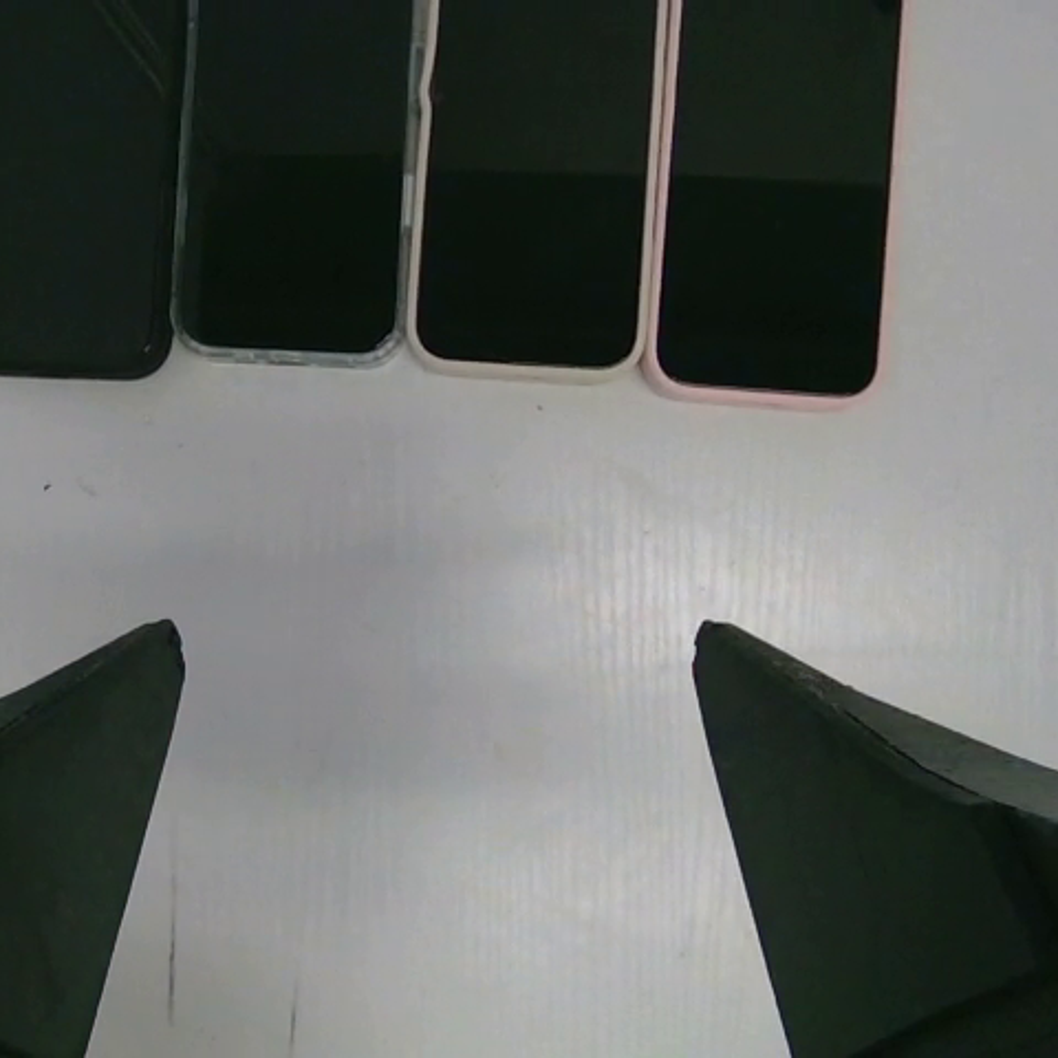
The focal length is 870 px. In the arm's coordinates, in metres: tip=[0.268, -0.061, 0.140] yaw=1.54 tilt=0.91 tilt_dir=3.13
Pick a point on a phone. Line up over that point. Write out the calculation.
Phone: pixel (781, 89)
Where the gripper would land: (448, 607)
Offset right in the image ≈ 0.106 m
Offset up in the image ≈ 0.165 m
Image right, in the arm's axes = (cos(yaw), sin(yaw)) = (cos(1.54), sin(1.54)) = (0.031, 1.000)
Image up, in the arm's axes = (-sin(yaw), cos(yaw)) = (-1.000, 0.031)
Move = offset right × image right + offset up × image up = 0.106 × (0.031, 1.000) + 0.165 × (-1.000, 0.031) = (-0.162, 0.111) m
Goal = tip + move = (0.268, -0.061) + (-0.162, 0.111) = (0.106, 0.050) m
Length of the move = √((-0.162)² + 0.111²) = 0.196 m
Already lined up (within 0.02 m)? 0.196 ≥ 0.02, so no
